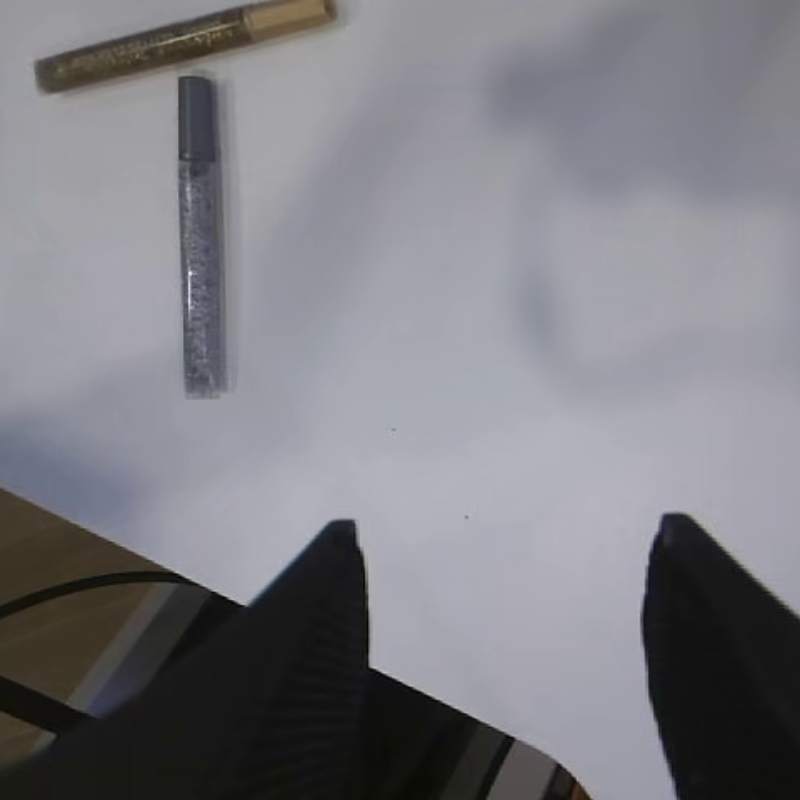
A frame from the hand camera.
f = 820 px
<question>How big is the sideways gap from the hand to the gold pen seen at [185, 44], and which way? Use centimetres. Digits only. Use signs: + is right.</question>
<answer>-12.0</answer>
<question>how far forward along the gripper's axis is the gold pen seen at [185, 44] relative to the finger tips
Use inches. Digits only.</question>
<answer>10.1</answer>
